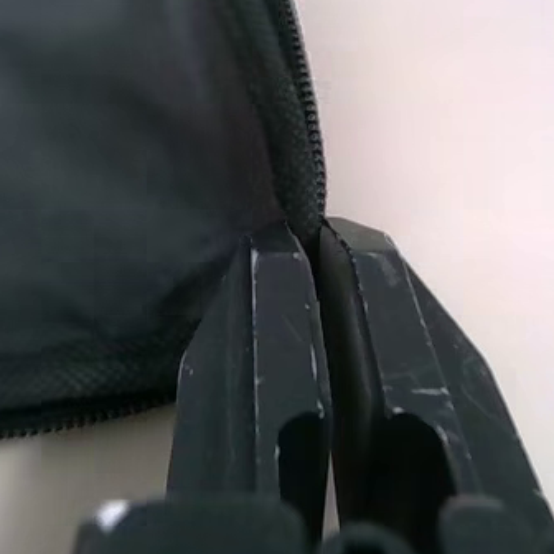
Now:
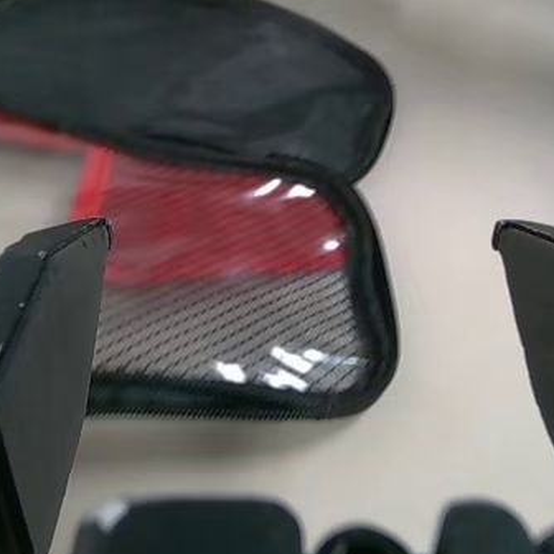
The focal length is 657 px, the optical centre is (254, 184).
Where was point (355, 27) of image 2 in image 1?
out of view
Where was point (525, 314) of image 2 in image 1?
on the gripper
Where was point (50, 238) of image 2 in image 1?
on the gripper
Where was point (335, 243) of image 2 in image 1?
out of view
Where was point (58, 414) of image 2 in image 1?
on the gripper
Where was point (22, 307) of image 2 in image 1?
on the gripper
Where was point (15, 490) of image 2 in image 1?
on the gripper
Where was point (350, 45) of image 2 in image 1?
out of view
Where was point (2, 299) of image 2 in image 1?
on the gripper
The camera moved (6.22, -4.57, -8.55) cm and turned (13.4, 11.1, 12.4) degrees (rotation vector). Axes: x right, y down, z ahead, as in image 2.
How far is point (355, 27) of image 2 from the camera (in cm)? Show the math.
In image 1: out of view, so can't triangulate
Depth by eye ≈ 42.3 cm
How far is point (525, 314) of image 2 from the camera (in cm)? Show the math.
In image 1: it moves with the camera, so can't triangulate
Depth by eye ≈ 9.5 cm
